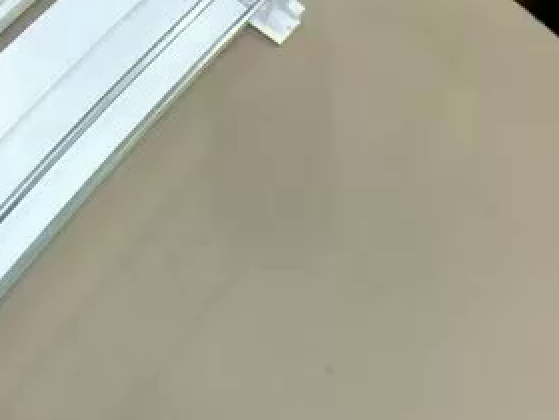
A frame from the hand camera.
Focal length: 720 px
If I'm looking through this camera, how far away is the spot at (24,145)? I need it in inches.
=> 10.1 in
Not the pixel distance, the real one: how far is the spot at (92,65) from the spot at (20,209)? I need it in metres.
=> 0.066 m
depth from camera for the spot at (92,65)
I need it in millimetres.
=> 276 mm
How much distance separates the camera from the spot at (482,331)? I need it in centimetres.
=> 28.4 cm
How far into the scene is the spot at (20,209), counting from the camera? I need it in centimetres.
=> 24.8 cm
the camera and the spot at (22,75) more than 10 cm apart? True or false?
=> True
